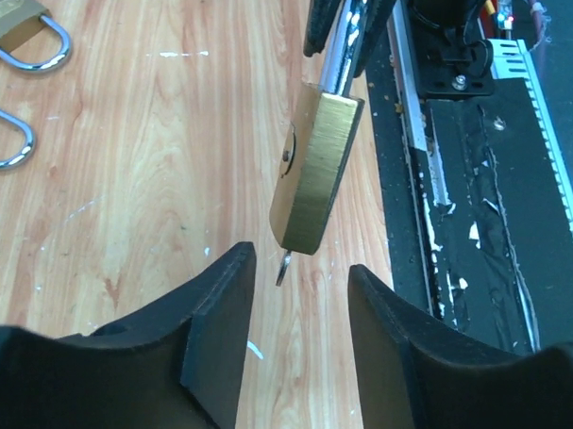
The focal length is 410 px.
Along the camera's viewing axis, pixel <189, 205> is 12.5 in out.
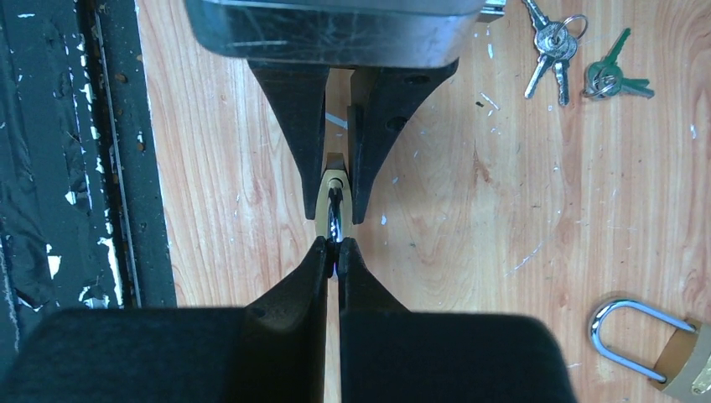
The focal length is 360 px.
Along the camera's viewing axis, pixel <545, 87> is 9.1 in out.
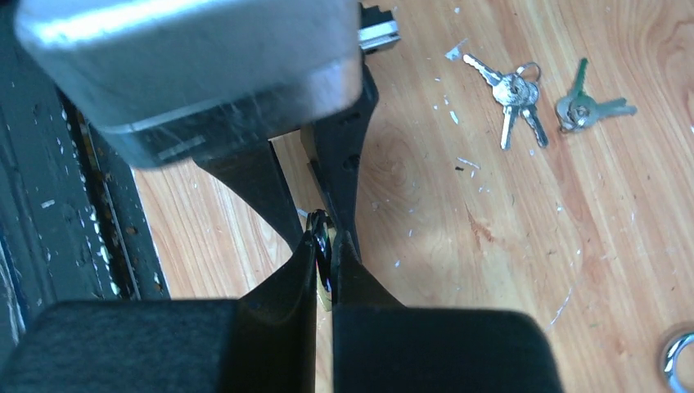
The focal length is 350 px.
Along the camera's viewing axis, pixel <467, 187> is 8.8 in out.
